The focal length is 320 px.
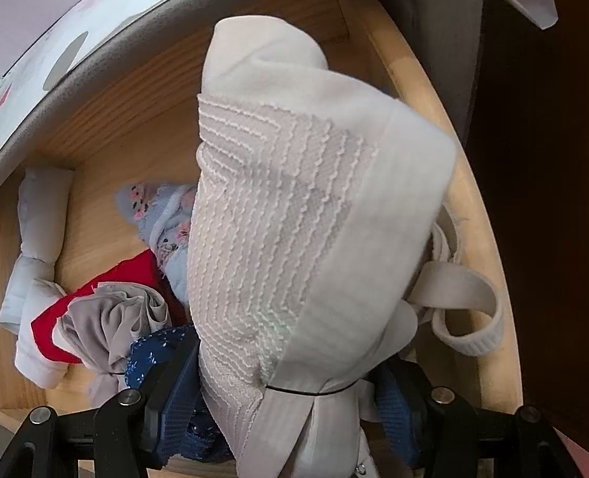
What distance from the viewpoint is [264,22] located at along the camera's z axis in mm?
72

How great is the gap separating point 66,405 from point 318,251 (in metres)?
0.326

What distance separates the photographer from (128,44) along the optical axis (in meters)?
0.098

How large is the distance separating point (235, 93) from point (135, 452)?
85mm

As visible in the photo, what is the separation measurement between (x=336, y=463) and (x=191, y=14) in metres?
0.167

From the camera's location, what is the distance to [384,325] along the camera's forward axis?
0.220ft

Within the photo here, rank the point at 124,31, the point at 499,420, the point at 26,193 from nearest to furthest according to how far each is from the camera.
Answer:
1. the point at 499,420
2. the point at 124,31
3. the point at 26,193

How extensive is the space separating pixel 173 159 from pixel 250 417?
218 millimetres

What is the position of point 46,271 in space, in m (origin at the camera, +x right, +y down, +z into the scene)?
(-0.257, 0.031, 0.255)

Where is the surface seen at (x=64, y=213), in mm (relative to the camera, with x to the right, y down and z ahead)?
(-252, -31, 283)

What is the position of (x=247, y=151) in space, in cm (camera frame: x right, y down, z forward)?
(-1.0, -1.9, 6.7)

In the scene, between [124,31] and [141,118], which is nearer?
[124,31]

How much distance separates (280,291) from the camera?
0.069 m

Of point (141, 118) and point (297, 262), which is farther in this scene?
point (141, 118)

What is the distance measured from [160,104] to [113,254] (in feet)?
0.487

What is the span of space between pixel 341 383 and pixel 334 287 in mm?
30

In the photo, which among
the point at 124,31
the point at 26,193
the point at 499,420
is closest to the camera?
the point at 499,420

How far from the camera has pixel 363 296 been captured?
65mm

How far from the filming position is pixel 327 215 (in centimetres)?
6.3

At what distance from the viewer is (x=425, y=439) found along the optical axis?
6.2 cm

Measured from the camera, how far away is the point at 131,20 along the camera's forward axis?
9.0cm

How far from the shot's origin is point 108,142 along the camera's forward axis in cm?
28.4

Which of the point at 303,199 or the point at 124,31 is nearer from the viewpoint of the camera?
the point at 303,199
